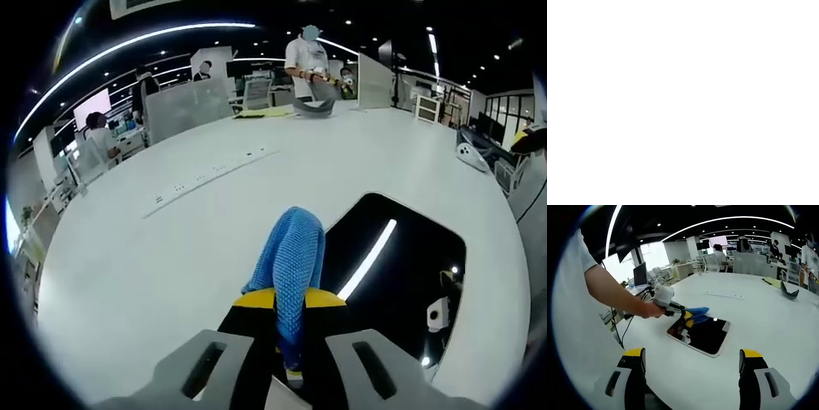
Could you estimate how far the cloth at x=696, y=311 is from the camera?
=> 0.39 m
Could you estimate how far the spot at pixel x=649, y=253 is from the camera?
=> 3.89 m
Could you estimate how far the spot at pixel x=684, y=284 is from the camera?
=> 0.88 m
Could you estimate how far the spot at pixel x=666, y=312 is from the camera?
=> 0.34 m
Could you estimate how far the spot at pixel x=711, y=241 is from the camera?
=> 2.26 m
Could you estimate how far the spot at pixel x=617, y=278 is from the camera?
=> 2.97 m
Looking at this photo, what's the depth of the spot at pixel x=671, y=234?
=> 3.54 m
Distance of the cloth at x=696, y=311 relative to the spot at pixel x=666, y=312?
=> 0.13 m
